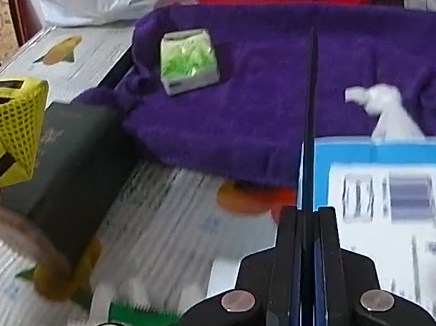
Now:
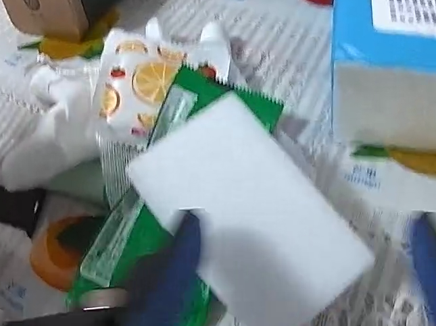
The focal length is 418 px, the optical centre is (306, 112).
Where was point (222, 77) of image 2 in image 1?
out of view
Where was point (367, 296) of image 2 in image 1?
out of view
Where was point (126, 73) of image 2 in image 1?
out of view
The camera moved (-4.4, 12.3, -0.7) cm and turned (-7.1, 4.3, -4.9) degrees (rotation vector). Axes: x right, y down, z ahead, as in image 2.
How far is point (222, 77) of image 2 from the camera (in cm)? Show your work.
In image 1: out of view, so can't triangulate
Depth by eye ~ 21.4 cm
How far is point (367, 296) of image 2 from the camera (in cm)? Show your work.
In image 1: out of view, so can't triangulate
Depth by eye ~ 15.5 cm
